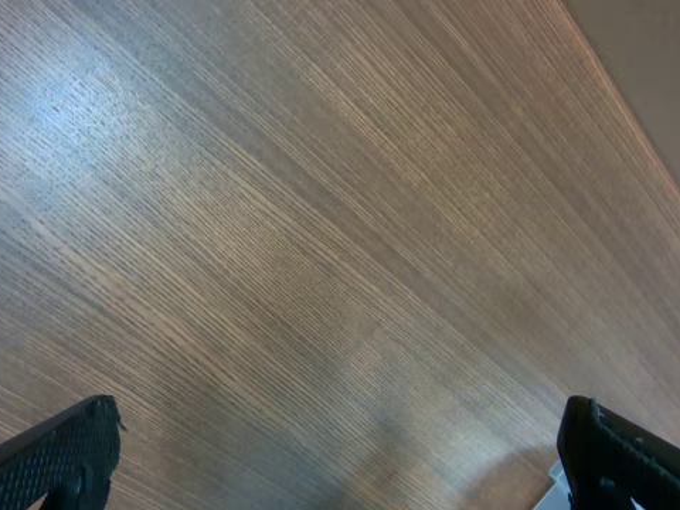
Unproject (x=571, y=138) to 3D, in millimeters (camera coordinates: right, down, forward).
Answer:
(183, -92, 361)

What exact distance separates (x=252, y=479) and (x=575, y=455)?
251mm

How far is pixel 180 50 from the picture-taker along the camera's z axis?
26.4 cm

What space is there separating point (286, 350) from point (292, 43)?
19.3cm

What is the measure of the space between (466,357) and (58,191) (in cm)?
28.6

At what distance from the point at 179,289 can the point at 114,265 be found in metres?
0.038

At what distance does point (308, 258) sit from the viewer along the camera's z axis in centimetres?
29.6

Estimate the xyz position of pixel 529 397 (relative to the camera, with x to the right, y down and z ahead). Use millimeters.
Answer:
(150, 113, 362)

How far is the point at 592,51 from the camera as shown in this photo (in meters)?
0.362

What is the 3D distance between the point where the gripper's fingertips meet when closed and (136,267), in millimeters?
206

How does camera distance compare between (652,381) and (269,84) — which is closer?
(269,84)

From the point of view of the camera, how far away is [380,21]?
30.3cm

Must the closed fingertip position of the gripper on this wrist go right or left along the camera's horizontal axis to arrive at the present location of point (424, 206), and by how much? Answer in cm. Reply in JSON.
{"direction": "right", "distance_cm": 5.9}

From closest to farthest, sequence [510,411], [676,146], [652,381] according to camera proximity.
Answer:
[510,411] < [676,146] < [652,381]

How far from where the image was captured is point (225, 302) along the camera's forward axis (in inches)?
11.07

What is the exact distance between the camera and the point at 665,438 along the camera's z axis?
41.8 cm

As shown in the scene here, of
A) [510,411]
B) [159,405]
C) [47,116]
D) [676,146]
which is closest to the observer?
[47,116]

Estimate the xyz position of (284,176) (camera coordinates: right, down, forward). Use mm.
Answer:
(-35, -49, 288)

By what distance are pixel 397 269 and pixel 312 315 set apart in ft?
0.219

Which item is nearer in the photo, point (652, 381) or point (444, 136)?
point (444, 136)

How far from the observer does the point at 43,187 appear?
0.246 m

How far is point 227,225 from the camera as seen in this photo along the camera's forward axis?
279 millimetres

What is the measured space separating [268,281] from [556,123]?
25.2 cm

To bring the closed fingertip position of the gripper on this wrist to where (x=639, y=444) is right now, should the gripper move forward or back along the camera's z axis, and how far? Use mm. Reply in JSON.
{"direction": "back", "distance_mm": 24}

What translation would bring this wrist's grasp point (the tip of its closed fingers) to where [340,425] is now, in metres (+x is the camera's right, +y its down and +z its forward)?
(0.001, 0.082, 0.216)

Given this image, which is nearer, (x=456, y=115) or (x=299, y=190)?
(x=299, y=190)

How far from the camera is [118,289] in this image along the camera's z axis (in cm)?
26.1
